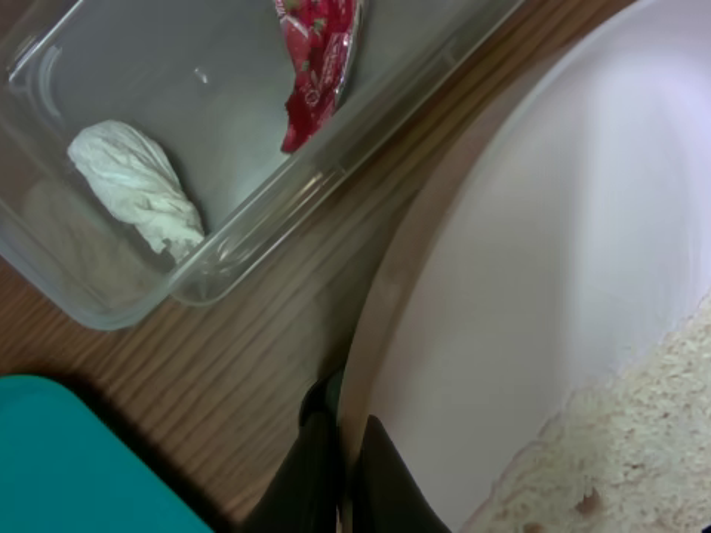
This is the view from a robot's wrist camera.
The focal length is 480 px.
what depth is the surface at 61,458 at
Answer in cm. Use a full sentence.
From the lens, the surface at 61,458 is about 28.4 centimeters away.

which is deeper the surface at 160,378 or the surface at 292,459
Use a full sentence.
Out of the surface at 160,378 and the surface at 292,459, the one further from the camera is the surface at 160,378.

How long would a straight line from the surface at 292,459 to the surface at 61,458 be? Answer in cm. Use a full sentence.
The distance separating the surface at 292,459 and the surface at 61,458 is roughly 28.4 centimeters.

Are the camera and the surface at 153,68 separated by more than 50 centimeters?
no

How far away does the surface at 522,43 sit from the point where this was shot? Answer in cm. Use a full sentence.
The surface at 522,43 has a depth from the camera of 27.1 centimeters.

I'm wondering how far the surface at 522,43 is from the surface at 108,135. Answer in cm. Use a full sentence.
From the surface at 108,135 to the surface at 522,43 it is 23.0 centimeters.

